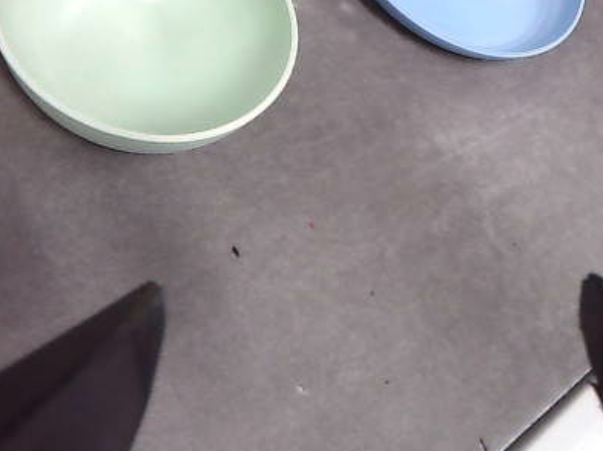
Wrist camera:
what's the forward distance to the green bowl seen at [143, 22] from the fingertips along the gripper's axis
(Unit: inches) ~10.1 in
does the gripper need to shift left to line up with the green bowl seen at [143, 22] yes
